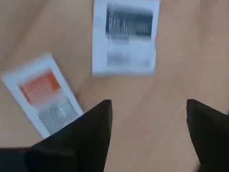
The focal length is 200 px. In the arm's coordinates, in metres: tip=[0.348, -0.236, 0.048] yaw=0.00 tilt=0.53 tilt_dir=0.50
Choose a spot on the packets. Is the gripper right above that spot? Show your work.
Packets: pixel (123, 30)
Going straight down, the gripper lands at: (117, 94)
Offset right in the picture: about 0.004 m
Offset up in the picture: about 0.047 m
Picture right, in the arm's axes = (cos(yaw), sin(yaw)) = (cos(0.00), sin(0.00)) = (1.000, 0.000)
Picture up, in the arm's axes = (-sin(yaw), cos(yaw)) = (0.000, 1.000)
Move = offset right * picture right + offset up * picture up = 0.004 * (1.000, 0.000) + 0.047 * (0.000, 1.000) = (0.004, 0.047) m
Goal = tip + move = (0.348, -0.236) + (0.004, 0.047) = (0.352, -0.189) m
Length of the move = sqrt(0.004^2 + 0.047^2) = 0.047 m
Lined up (within 0.02 m)? 0.047 >= 0.02, so no
